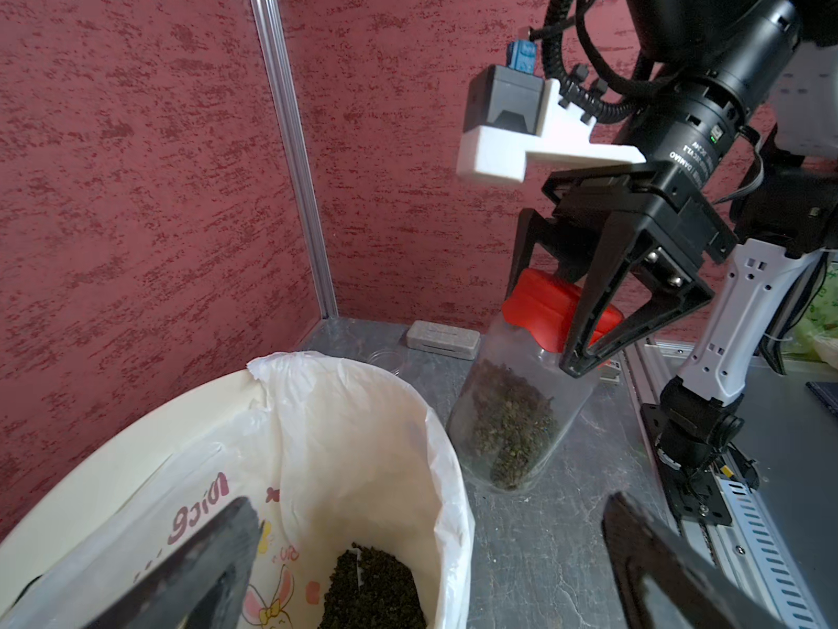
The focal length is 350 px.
Q1. Which horizontal and vertical shift centers the end effector on the red lid, in centimeters?
A1. 6 cm right; 0 cm up

Q2. Quick one: depth of the red lid, in centimeters?
A2. ~20 cm

Q3. What's the straight-line gap from fingertip to the jar, in centimeters?
A3. ~13 cm

